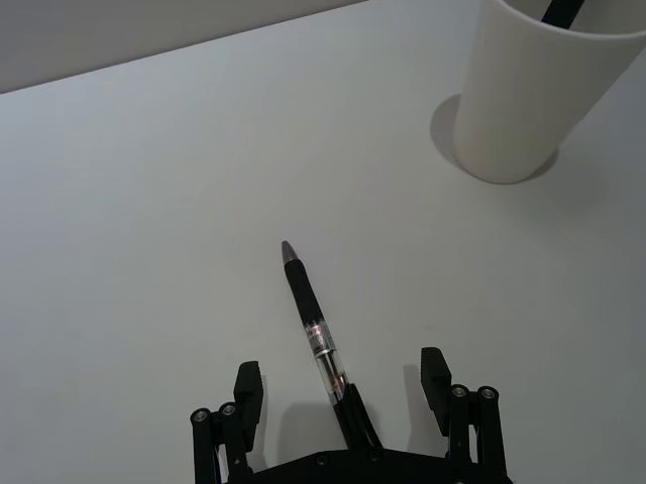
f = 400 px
Prompt: I want to know how far the spot at (612, 381) is from the camera. I need it in metres. Number only.
Response: 0.232

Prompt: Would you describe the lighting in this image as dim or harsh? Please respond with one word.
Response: Dim

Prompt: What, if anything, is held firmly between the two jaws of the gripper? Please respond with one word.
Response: Nothing

Prompt: Range to the cup at (530, 95) (metres)? Number only.
Response: 0.217

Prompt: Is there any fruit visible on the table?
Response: No, there is none.

Prompt: how far is the cup at (530, 95) from the black pen at (309, 312) in real life
I need it in metres. Number only.
Response: 0.175

Prompt: In this picture, how far from the camera is the black pen at (309, 312) (metres)? Number only.
Response: 0.238

